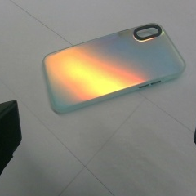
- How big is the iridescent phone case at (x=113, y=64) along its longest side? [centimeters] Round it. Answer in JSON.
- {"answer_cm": 15}
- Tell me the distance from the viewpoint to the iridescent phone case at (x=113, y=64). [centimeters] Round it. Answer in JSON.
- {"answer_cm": 20}
